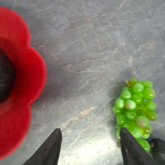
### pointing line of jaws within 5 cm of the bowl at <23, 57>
No

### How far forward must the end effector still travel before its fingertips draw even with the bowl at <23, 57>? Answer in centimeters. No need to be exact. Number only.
11

